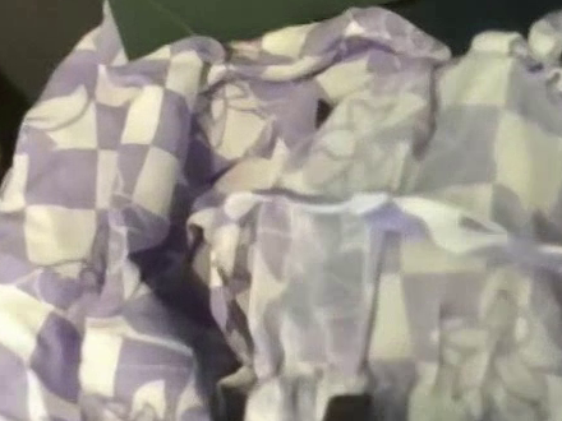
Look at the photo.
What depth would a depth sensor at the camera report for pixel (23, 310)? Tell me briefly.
The depth is 239 mm.
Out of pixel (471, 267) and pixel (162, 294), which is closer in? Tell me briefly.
Going with pixel (471, 267).
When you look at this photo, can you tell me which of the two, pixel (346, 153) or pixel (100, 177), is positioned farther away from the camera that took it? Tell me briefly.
Pixel (100, 177) is more distant.
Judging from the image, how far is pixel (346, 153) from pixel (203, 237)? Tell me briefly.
Around 49 mm.
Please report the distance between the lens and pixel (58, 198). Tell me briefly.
250 mm from the camera.
